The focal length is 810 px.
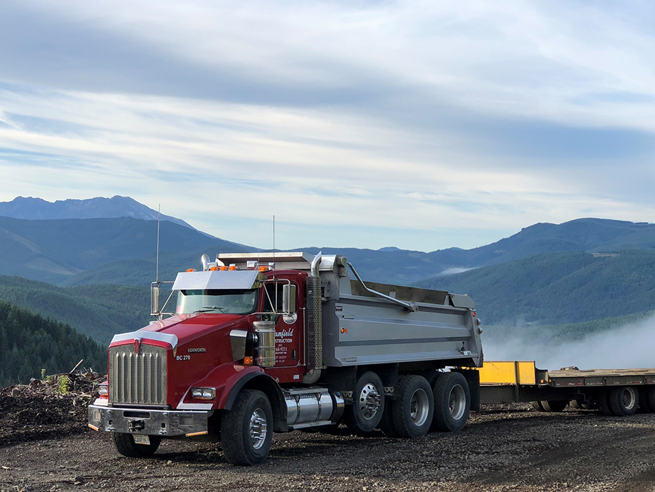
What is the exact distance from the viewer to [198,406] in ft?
35.5

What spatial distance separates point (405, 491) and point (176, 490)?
9.06 feet

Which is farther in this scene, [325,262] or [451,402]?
[451,402]

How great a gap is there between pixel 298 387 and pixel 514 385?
21.4 ft

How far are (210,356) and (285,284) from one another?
1.61 meters

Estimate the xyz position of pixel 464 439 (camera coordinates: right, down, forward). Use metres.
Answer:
(2.43, 3.42, 14.42)

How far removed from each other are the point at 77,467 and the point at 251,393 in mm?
2776

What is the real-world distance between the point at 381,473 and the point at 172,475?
2.78 m

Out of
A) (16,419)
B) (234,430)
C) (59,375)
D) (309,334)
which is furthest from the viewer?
(59,375)

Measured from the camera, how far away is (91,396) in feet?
58.9

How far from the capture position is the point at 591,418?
18078mm

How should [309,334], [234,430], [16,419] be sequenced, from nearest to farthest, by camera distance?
[234,430]
[309,334]
[16,419]

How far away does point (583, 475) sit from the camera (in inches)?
427

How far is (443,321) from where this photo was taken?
1658 cm

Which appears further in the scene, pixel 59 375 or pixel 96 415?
pixel 59 375

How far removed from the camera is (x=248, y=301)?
12.1 m

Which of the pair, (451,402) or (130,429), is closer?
(130,429)

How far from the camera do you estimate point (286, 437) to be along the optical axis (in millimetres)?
14539

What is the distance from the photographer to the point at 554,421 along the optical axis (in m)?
17.0

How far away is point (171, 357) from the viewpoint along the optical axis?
10.9 meters

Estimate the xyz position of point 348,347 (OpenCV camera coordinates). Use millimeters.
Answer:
(361, 1702, 13641)

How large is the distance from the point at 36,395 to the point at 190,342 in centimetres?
907

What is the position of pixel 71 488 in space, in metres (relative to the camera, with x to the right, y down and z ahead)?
(-3.16, 3.00, 10.03)
